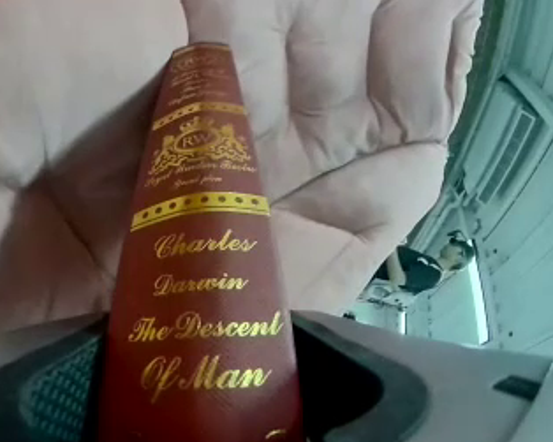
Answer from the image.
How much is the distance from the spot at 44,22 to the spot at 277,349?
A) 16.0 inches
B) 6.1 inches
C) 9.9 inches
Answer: B) 6.1 inches
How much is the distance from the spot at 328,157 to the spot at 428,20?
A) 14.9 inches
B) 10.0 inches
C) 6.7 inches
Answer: B) 10.0 inches
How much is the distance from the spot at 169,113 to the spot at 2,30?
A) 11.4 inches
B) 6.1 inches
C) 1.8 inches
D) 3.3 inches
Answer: D) 3.3 inches
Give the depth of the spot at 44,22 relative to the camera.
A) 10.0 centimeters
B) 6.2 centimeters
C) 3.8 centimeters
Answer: B) 6.2 centimeters
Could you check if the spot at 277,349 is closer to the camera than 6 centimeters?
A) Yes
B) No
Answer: B) No
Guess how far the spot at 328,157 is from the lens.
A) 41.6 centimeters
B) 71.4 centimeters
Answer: A) 41.6 centimeters
